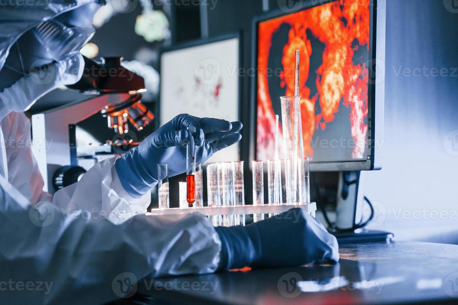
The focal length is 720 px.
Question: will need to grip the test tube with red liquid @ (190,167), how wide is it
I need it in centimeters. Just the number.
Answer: 1.3

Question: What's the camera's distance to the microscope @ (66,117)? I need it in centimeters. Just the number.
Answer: 135.6

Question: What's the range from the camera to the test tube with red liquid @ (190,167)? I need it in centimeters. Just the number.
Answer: 99.9

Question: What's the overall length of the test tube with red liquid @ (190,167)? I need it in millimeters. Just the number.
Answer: 110

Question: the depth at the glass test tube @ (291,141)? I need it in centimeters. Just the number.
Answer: 101.7

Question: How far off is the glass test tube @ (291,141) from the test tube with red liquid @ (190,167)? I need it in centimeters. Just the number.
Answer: 14.7

